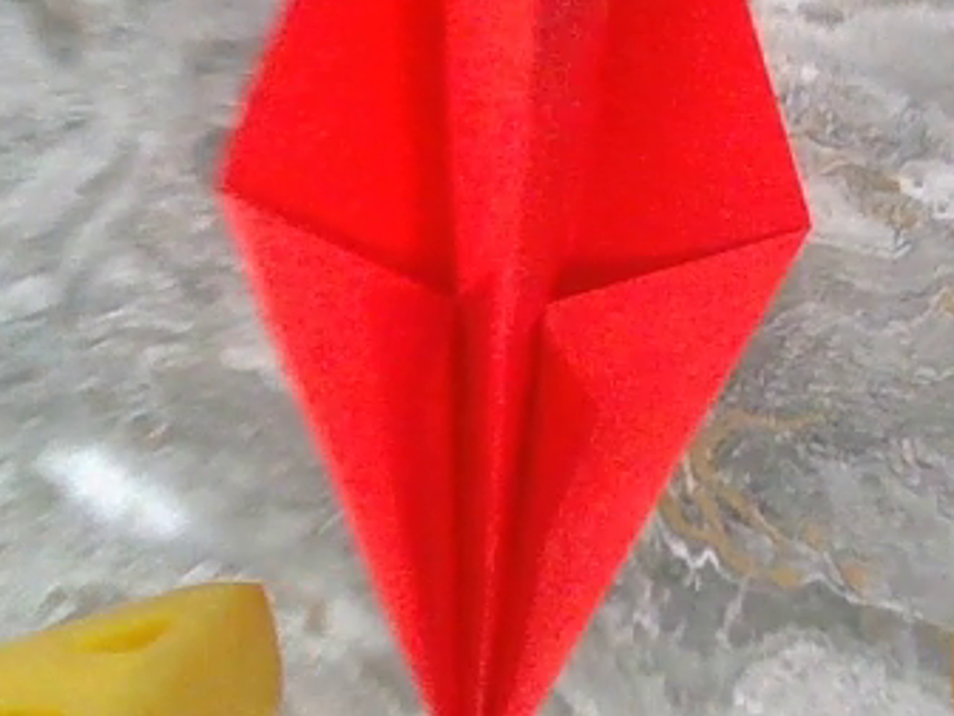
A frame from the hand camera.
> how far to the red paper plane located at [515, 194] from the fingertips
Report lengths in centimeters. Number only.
12.3
